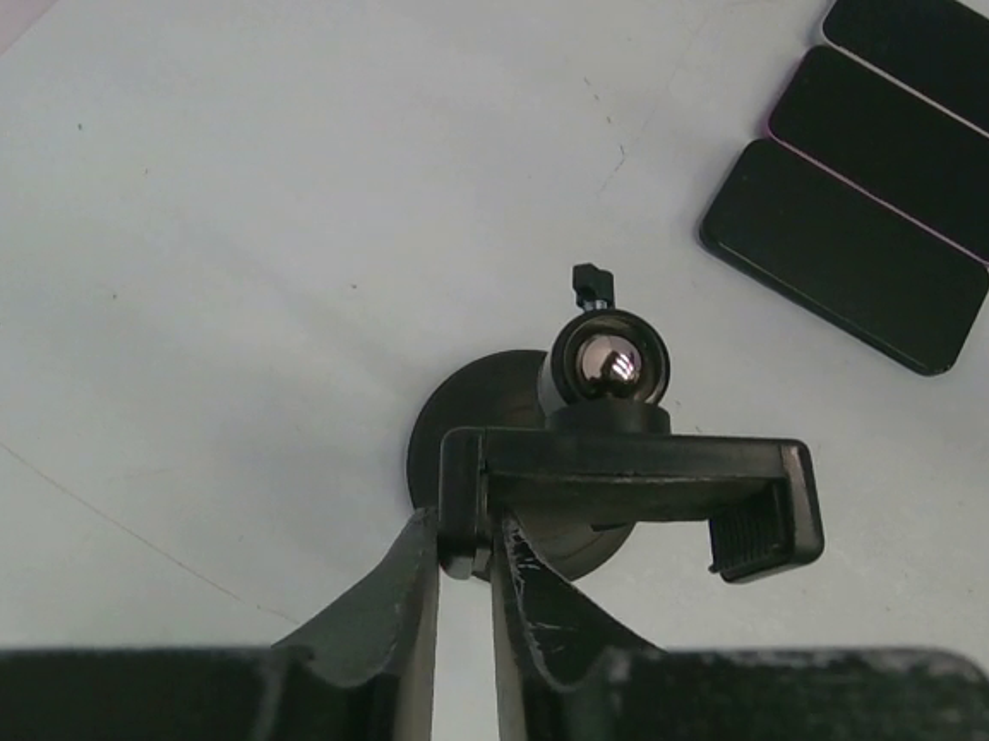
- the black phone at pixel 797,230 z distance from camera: 34.9 cm
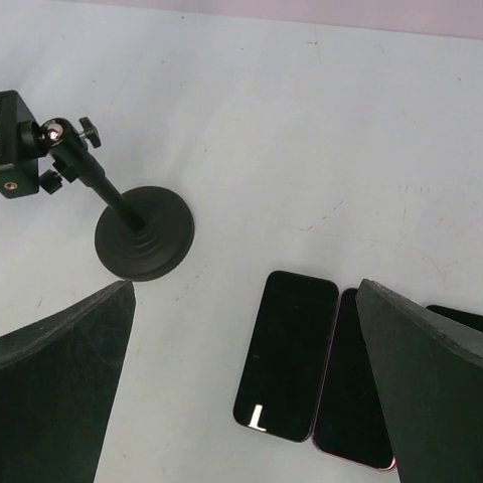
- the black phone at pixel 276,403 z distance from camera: 34.7 cm
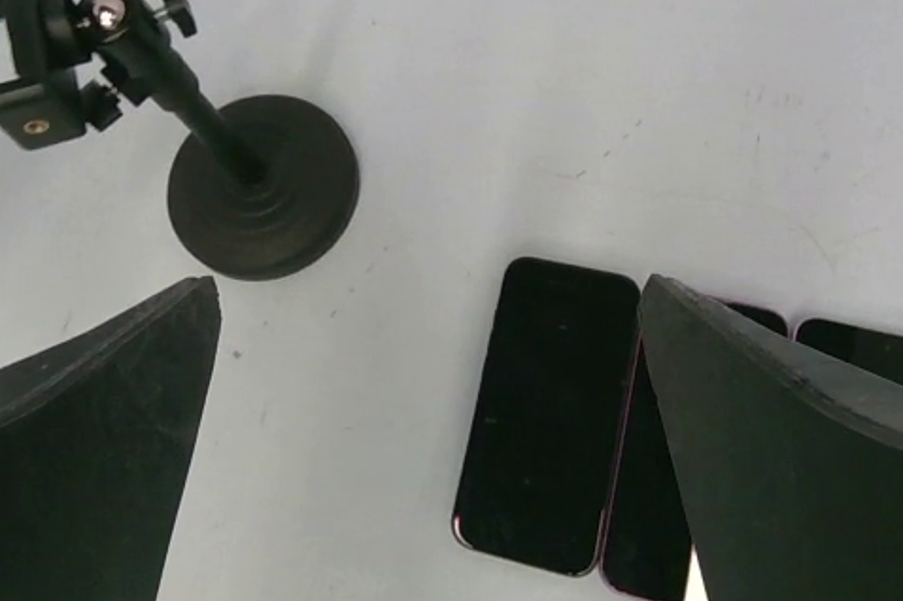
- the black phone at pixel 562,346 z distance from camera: 37.6 cm
